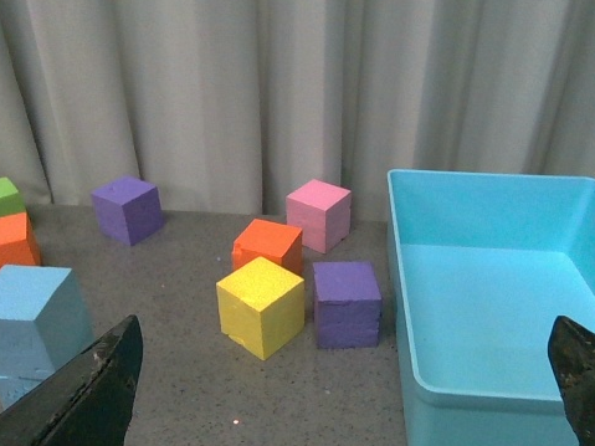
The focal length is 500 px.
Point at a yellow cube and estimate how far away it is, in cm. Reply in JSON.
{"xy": [262, 296], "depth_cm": 44.8}
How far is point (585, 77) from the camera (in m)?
0.624
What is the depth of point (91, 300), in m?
0.542
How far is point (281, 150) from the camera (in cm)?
68.6
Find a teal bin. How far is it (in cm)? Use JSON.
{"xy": [495, 255], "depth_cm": 61.4}
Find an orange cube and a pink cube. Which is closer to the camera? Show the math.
Orange cube: pixel (276, 242), depth: about 52.2 cm
Pink cube: pixel (317, 206), depth: about 60.0 cm
Comparison: 52.2 < 60.0
Closer: orange cube
